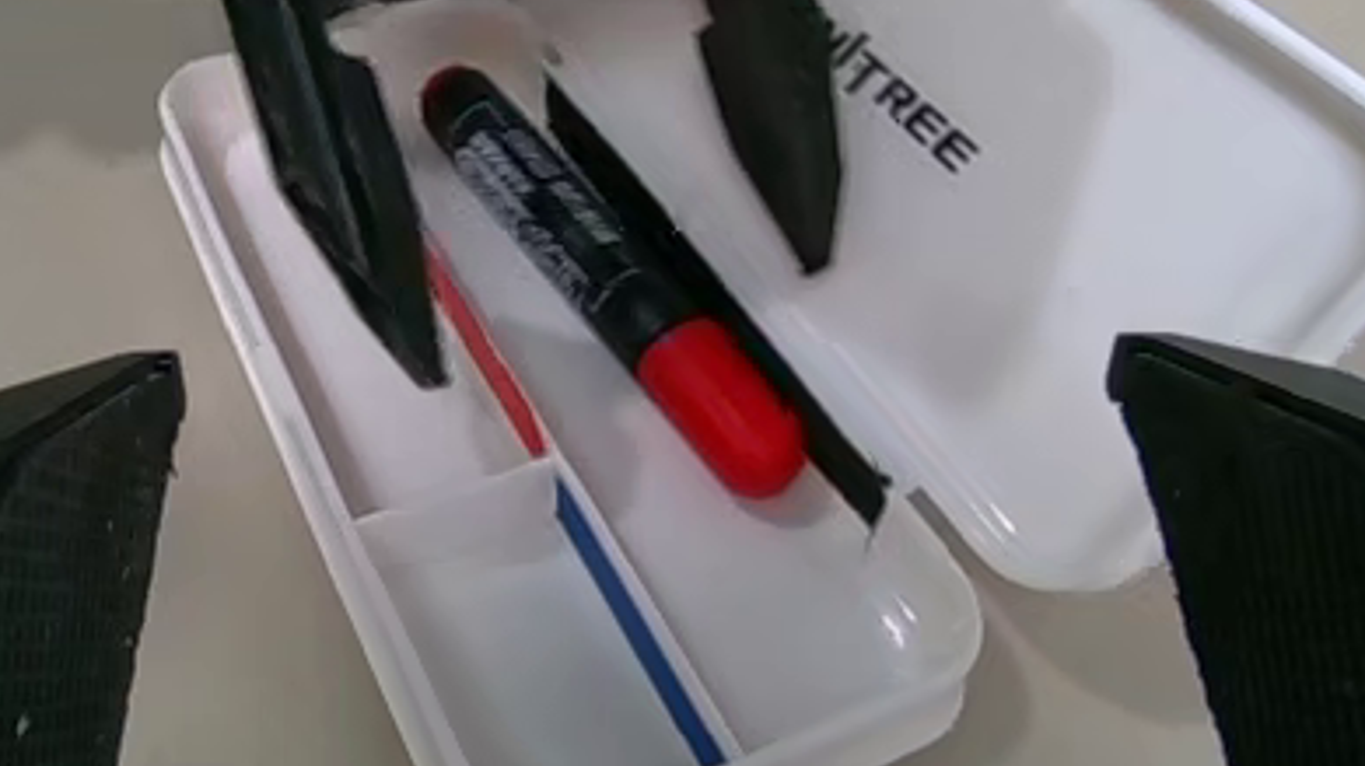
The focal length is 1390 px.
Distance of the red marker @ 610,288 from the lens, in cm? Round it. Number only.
26
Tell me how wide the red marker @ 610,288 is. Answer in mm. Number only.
17
